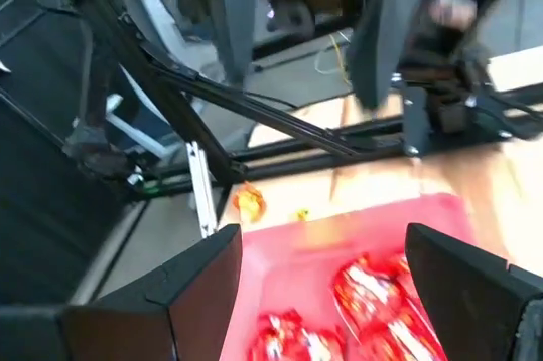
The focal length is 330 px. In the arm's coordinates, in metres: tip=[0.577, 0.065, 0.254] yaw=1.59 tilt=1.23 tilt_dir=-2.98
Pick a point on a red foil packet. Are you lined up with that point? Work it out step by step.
Red foil packet: at (287, 342)
Where the gripper would land if lowered straight down: below the image
Gap right in the image ≈ -0.114 m
Gap up in the image ≈ 0.064 m
Image right, in the arm's axes = (cos(yaw), sin(yaw)) = (cos(1.59), sin(1.59)) = (-0.019, 1.000)
Image up, in the arm's axes = (-sin(yaw), cos(yaw)) = (-1.000, -0.019)
Move = gap right × image right + gap up × image up = -0.114 × (-0.019, 1.000) + 0.064 × (-1.000, -0.019) = (-0.062, -0.115) m
Goal = tip + move = (0.577, 0.065) + (-0.062, -0.115) = (0.515, -0.050) m
Length of the move = √((-0.062)² + (-0.115)²) = 0.131 m
Lined up (within 0.02 m)? 0.131 ≥ 0.02, so no
